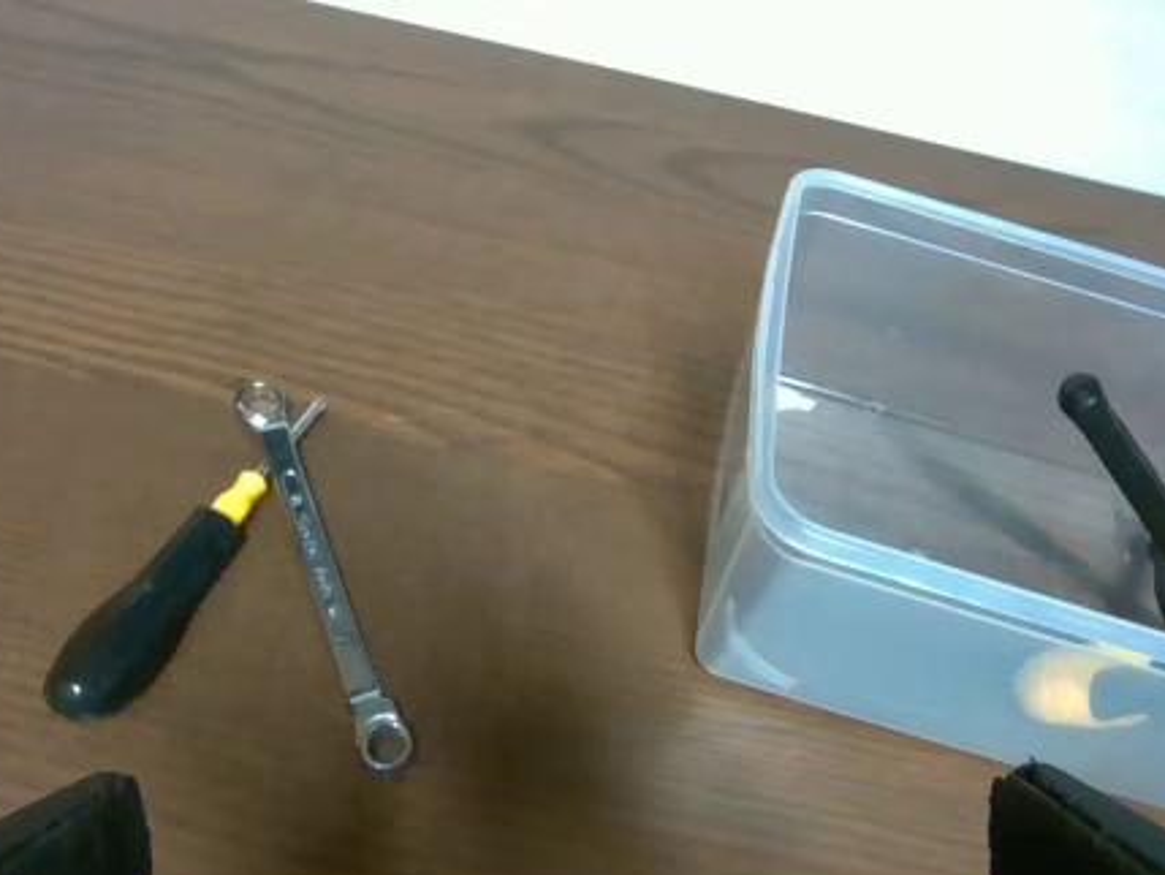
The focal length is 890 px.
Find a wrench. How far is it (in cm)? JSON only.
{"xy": [384, 732], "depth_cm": 27.4}
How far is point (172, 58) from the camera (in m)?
0.50
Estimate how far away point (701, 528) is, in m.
0.35
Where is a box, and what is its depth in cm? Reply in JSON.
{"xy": [927, 593], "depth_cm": 22.9}
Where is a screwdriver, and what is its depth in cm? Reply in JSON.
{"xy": [118, 650], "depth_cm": 26.0}
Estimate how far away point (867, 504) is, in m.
0.37
